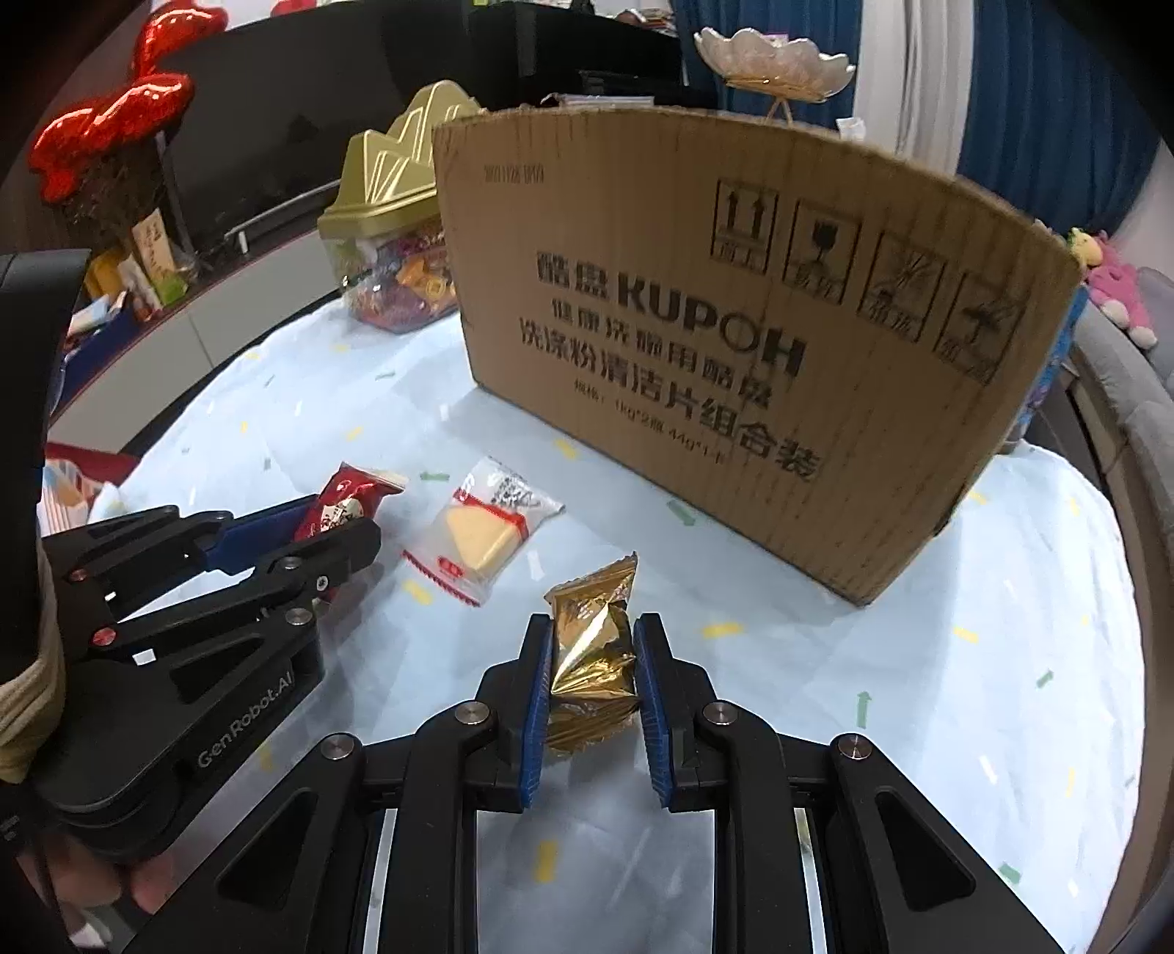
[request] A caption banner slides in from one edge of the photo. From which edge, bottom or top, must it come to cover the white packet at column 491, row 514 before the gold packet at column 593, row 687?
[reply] top
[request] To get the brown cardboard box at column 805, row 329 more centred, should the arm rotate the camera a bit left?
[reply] no
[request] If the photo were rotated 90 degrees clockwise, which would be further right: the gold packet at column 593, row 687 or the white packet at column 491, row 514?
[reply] the white packet
